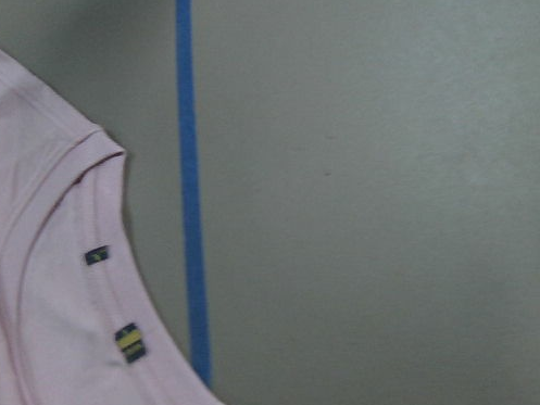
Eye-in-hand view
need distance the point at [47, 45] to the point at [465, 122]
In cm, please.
26.0cm.
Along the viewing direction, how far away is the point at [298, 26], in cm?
29.5cm.
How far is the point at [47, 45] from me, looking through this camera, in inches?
12.9in.
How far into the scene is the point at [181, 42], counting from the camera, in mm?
307mm.
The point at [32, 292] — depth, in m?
0.271m.
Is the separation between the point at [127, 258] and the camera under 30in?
Yes.
